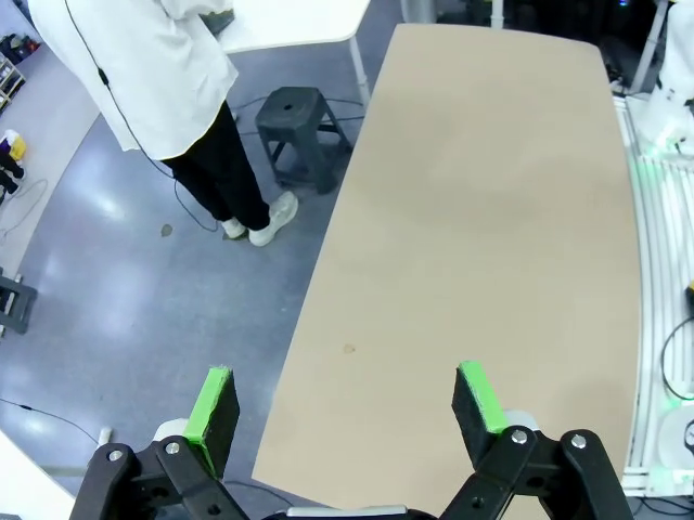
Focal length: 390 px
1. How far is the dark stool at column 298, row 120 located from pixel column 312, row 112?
I'd say 7.5 centimetres.
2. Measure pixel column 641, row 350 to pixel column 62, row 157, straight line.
They're about 388.0 centimetres apart.
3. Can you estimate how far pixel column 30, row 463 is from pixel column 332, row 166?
Best guess: 179.9 centimetres.
